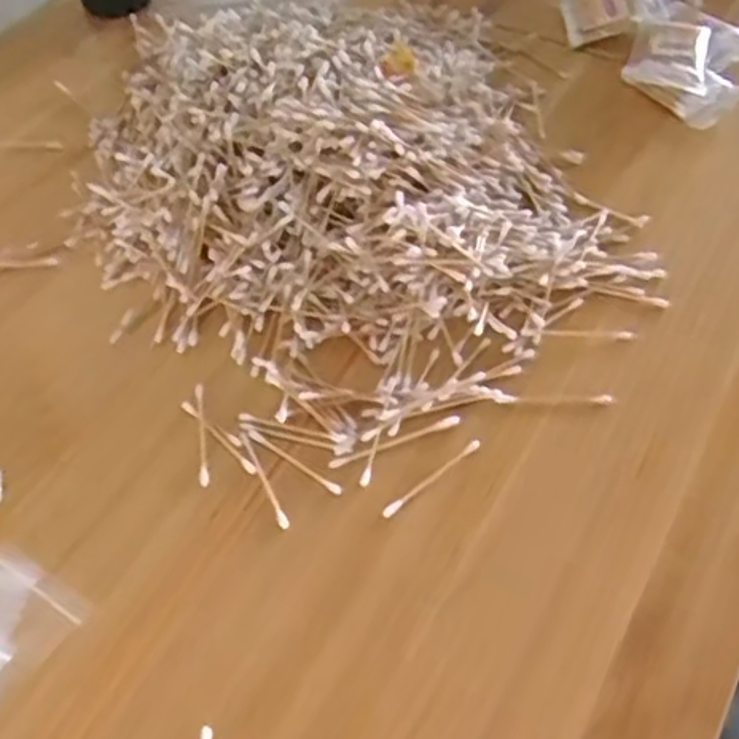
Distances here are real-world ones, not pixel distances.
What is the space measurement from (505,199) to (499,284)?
8.9 centimetres

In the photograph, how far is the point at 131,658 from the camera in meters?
0.514

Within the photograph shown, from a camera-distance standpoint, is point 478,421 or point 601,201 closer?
point 478,421

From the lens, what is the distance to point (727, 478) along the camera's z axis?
1.841ft

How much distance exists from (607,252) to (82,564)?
41.4cm

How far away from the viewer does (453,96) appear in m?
0.723

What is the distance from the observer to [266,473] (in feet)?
1.908

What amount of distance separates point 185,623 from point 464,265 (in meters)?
0.287

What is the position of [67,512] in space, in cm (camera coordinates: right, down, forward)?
(-18.0, 8.5, 57.6)

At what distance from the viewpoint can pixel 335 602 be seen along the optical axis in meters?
0.520

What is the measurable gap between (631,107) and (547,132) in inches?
3.53

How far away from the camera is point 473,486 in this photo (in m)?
0.560

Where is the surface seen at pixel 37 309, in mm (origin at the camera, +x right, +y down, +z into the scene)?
(-237, -44, 678)

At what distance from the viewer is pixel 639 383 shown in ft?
1.988

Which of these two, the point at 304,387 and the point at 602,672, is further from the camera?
the point at 304,387

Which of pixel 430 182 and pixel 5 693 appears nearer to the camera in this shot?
pixel 5 693

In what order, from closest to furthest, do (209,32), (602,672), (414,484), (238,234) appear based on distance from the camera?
1. (602,672)
2. (414,484)
3. (238,234)
4. (209,32)

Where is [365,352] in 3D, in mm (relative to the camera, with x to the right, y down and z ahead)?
(-2, -12, 630)

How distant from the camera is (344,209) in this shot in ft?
2.237

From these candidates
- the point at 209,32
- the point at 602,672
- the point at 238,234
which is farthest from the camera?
the point at 209,32

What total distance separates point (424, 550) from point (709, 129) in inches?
17.59

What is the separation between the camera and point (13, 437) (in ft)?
2.026

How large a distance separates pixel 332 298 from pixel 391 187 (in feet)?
0.314
